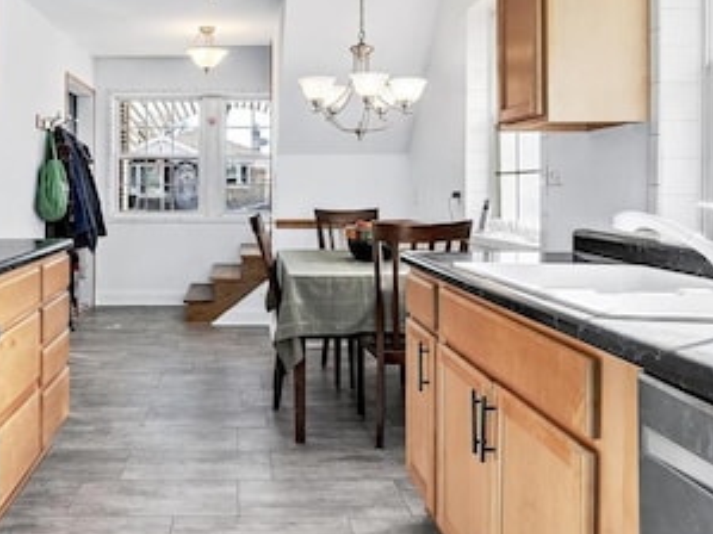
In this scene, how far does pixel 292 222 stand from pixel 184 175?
1847 mm

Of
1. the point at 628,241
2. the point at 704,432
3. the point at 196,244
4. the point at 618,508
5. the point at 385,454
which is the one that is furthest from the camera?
the point at 196,244

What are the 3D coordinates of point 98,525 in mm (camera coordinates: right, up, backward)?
(-847, -847, -2668)

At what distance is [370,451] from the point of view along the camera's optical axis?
3593 millimetres

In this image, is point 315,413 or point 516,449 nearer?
point 516,449

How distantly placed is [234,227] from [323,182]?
1.54 meters

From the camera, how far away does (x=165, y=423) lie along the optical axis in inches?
151

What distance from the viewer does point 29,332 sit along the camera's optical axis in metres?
2.83

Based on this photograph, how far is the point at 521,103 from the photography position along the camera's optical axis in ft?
9.41

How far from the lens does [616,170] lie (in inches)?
114

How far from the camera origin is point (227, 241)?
7692 millimetres

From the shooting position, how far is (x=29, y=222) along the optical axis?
5.70 meters

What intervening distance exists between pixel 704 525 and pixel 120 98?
7.26 m

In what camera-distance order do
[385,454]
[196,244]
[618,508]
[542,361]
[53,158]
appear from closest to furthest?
[618,508] < [542,361] < [385,454] < [53,158] < [196,244]

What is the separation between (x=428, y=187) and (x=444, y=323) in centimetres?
370

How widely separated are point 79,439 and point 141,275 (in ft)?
13.9

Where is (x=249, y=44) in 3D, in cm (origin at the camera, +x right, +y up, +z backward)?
(-99, 203, -738)

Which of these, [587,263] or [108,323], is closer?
[587,263]

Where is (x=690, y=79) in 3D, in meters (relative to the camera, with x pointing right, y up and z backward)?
(0.97, 0.56, -2.61)

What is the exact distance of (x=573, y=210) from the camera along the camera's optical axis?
10.5 ft

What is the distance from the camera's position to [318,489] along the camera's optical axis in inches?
122

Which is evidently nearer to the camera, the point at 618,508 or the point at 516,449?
the point at 618,508

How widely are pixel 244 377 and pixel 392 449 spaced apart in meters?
1.47
